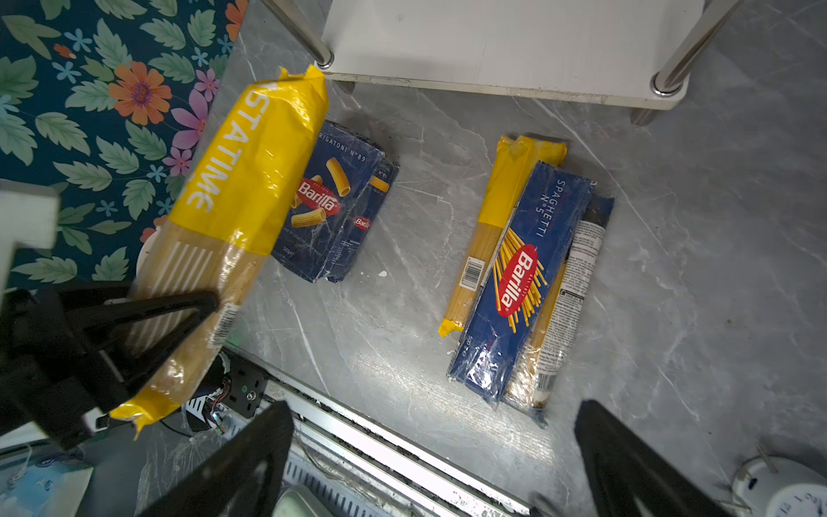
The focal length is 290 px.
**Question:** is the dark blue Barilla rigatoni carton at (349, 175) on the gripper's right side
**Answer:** no

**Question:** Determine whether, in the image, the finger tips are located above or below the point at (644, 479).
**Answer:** above

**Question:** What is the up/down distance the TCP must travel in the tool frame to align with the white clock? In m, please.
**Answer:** 0.219 m down

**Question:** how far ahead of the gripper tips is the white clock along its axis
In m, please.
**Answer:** about 0.079 m

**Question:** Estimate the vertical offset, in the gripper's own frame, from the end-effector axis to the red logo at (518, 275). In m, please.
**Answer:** 0.086 m down

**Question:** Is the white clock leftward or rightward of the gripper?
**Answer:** right

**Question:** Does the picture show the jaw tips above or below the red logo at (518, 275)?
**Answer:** below

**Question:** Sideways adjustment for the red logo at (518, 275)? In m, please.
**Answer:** 0.101 m to the right

